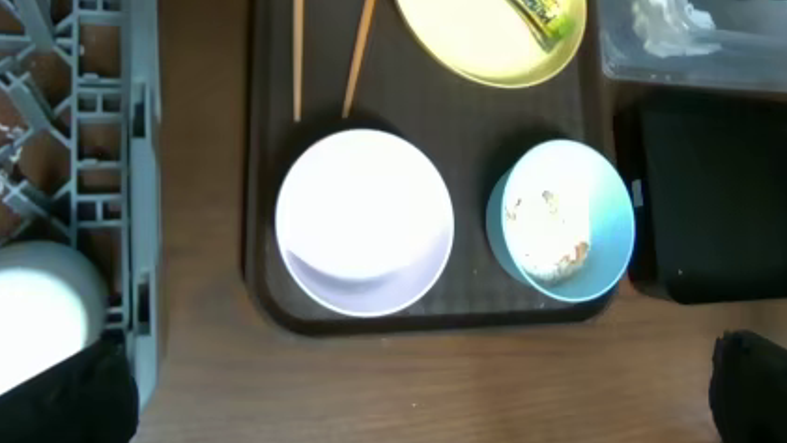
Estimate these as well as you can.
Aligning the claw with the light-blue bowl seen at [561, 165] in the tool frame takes 118 millimeters to the right and 150 millimeters down.
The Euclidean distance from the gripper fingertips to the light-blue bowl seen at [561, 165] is 411 millimeters.
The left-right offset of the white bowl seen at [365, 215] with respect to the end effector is 34 millimeters to the left.
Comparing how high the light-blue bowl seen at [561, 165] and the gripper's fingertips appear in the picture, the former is higher.
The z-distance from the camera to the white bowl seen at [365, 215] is 431 millimeters.
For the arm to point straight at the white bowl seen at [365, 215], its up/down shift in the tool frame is 157 millimeters down.
